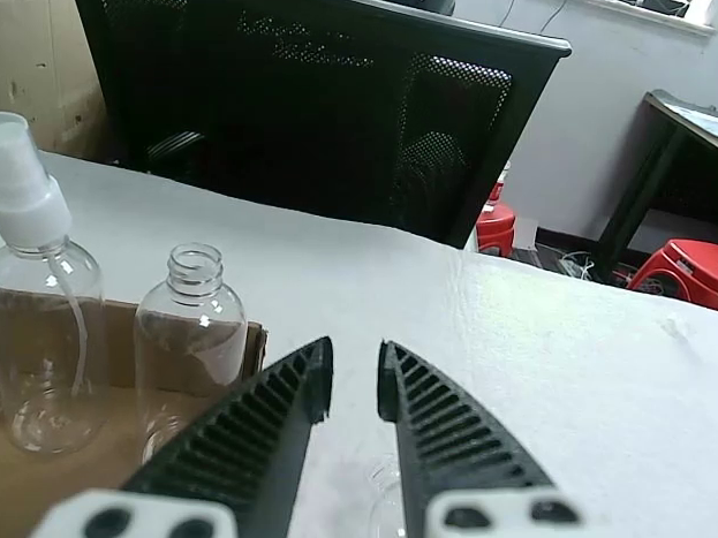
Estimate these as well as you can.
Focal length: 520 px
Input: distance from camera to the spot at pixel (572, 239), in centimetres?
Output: 231.6
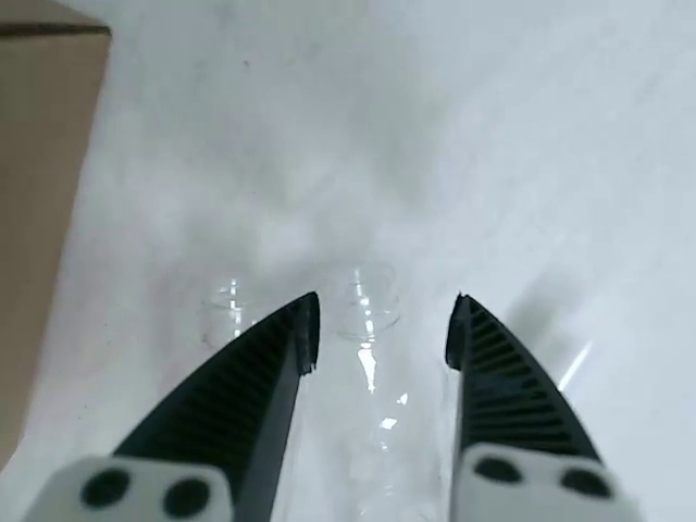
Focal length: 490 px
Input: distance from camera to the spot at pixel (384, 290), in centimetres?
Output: 15.5
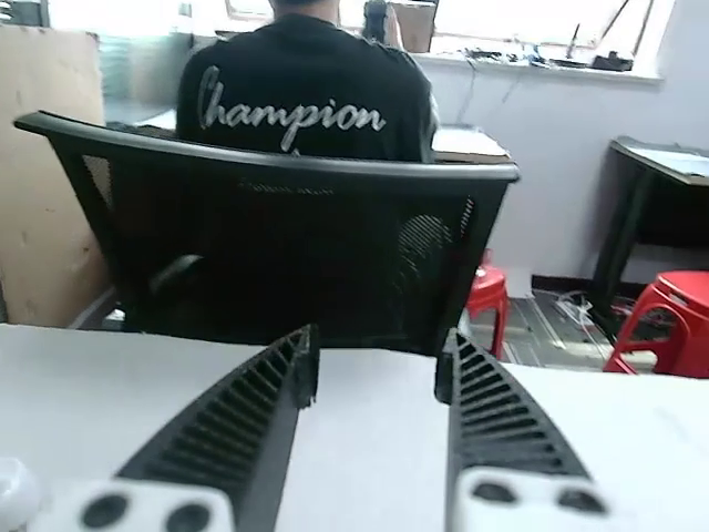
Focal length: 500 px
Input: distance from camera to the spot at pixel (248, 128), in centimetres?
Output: 71.2
